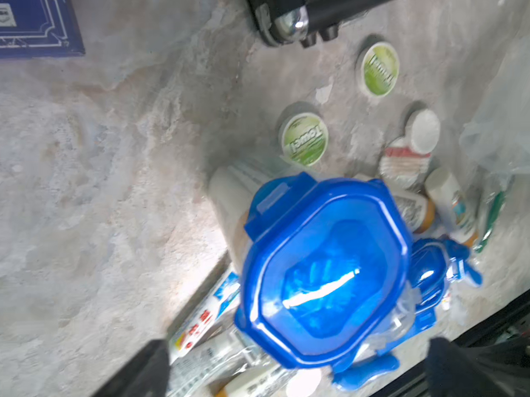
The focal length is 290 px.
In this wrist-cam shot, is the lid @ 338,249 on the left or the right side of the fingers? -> Pretty sure it's right.
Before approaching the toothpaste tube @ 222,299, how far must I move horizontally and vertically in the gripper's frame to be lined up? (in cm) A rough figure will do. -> The gripper should go 7 centimetres to the left and 11 centimetres down.
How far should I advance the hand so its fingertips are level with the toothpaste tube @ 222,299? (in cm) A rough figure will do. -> Roughly 13 centimetres.
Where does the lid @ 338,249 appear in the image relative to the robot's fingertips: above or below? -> In the image, the lid @ 338,249 is above the robot's fingertips.
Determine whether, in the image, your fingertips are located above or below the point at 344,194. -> In the image, the fingertips are below the point at 344,194.
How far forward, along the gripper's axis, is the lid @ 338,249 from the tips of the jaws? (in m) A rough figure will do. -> About 0.04 metres, forward only.
